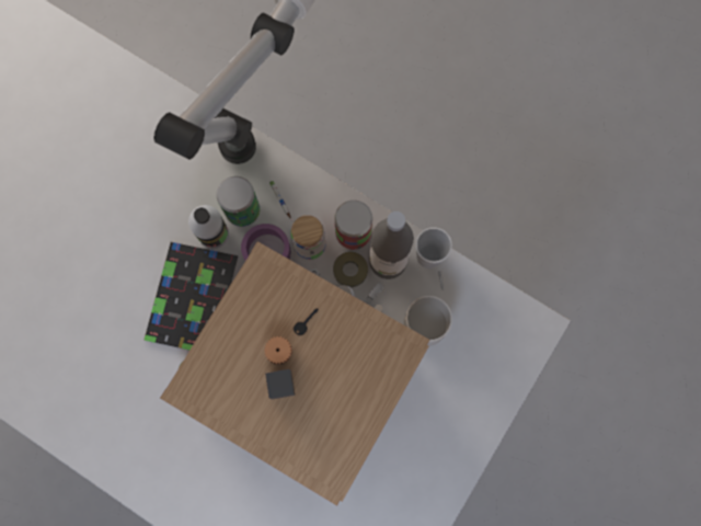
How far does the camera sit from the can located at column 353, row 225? Somewhere near 1.50 m.
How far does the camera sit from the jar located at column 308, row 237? Somewhere near 1.49 m.
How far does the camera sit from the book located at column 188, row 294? Somewhere near 1.58 m.
